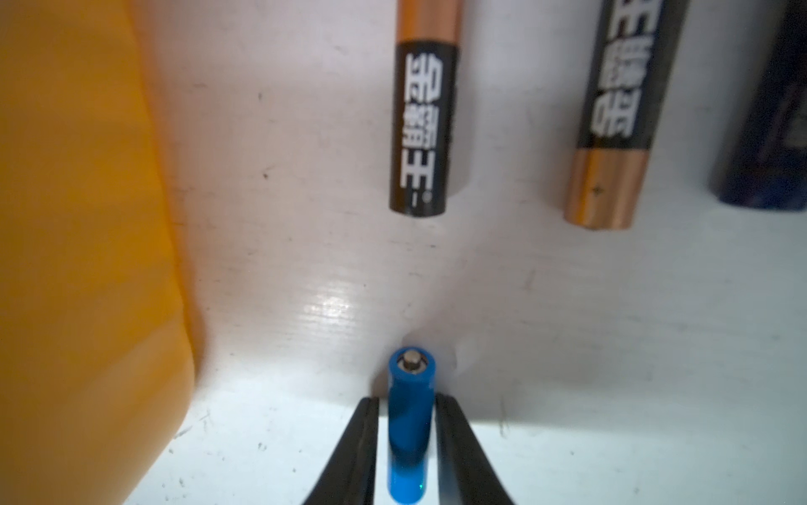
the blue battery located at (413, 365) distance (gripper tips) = 0.025 metres.
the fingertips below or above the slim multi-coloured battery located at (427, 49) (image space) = Below.
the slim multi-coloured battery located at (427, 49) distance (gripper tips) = 0.096 metres.
